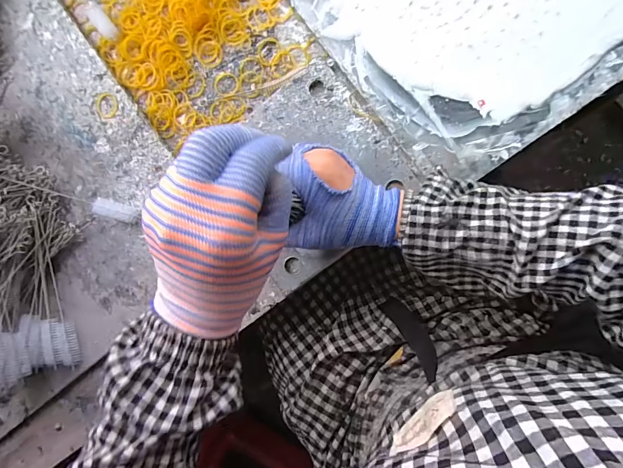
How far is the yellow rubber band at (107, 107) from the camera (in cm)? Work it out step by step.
Opposite edges: (106, 92), (106, 119)
Real span ≈ 3.3 cm
Span in pixels = 119 - 92 = 27 px
Focal length ≈ 360 px
Distance = focal length × real span / span in pixels = 360 × 3.3 / 27 = 44.0 cm
